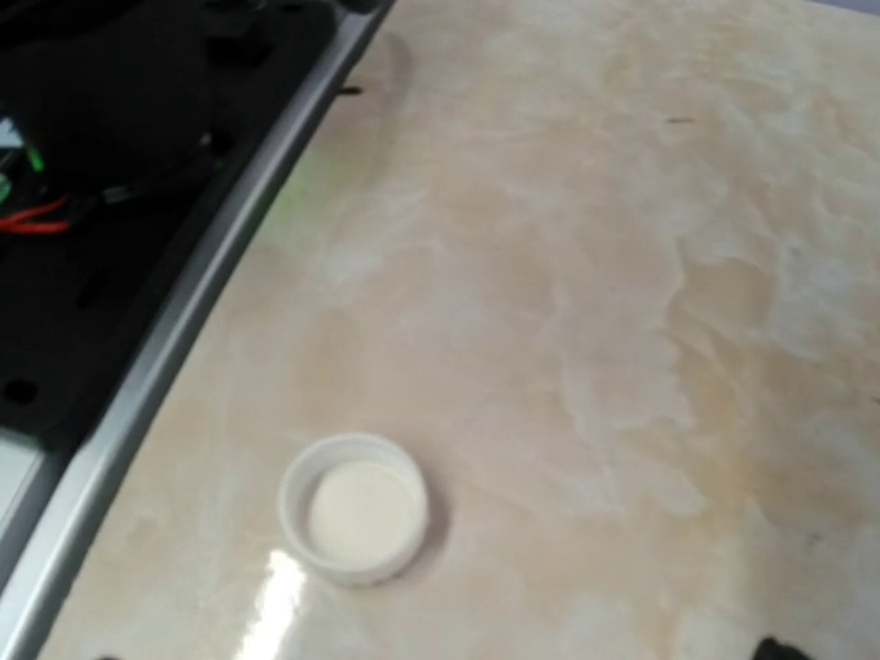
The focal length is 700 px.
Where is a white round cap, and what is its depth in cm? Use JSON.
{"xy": [352, 498], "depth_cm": 14.9}
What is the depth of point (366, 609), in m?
0.136
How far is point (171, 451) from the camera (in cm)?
15.8
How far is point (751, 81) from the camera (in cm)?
23.7
